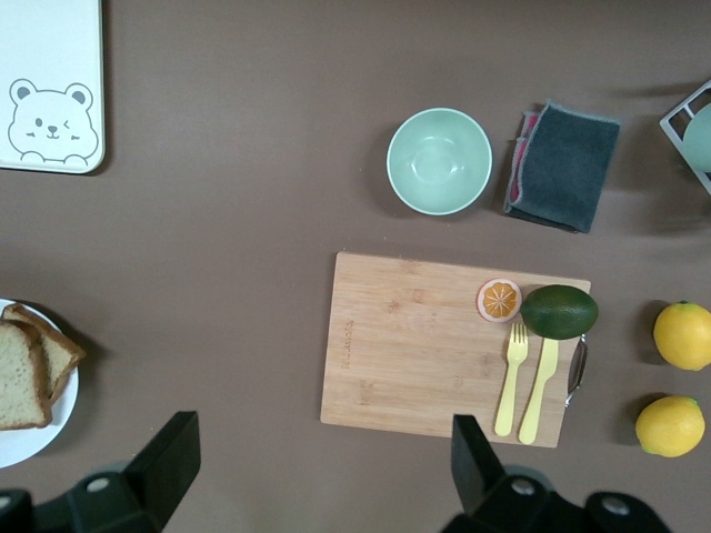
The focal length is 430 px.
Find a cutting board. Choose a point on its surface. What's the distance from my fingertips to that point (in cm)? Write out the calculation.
Where the fingertips would meet: pixel (329, 424), depth ≈ 16.4 cm
Cutting board: pixel (416, 360), depth ≈ 57.2 cm
Ahead = object depth - fingertip depth = 57.2 - 16.4 = 40.8 cm
Right of the fingertips ≈ 8.8 cm
Down from the fingertips ≈ 6.3 cm
Straight-line distance = √(ahead² + right² + down²) = √(40.8² + 8.8² + 6.3²) = 42.2 cm
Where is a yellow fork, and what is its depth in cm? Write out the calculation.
Location: (517, 354)
Edges: (502, 436), (522, 324)
Apparent size = √((522 - 502)² + (436 - 324)²) = 114 px
True size ≈ 15.8 cm
Distance = focal length × true size / apparent size = 430 × 15.8 / 114 = 59.6 cm
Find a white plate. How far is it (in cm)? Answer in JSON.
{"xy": [20, 444], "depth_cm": 59.3}
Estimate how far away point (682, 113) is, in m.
0.519
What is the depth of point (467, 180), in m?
0.514
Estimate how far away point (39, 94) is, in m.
0.540
